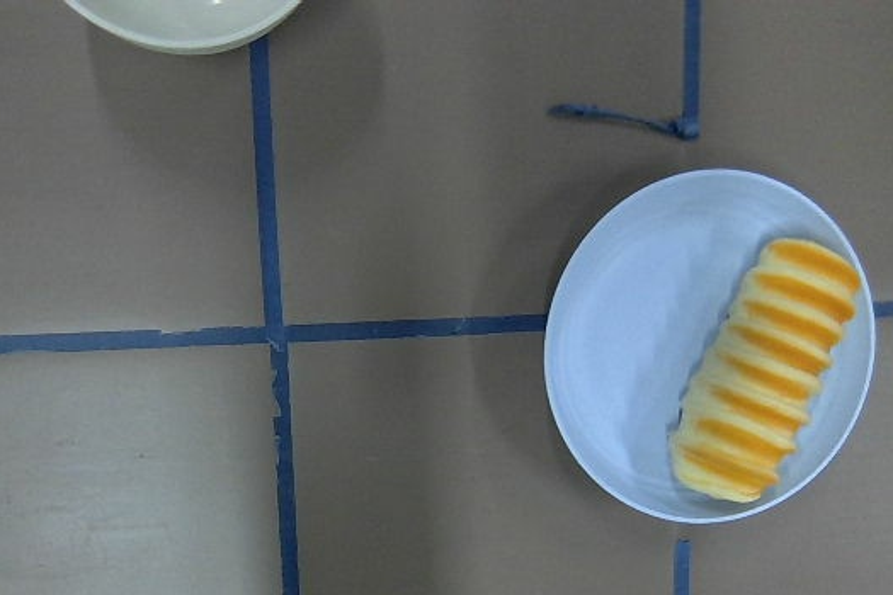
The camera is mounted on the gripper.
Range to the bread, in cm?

43.6 cm.

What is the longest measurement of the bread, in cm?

15.2 cm.

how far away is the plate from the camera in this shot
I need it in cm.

46.6 cm.

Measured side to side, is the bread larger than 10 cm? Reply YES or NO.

NO.

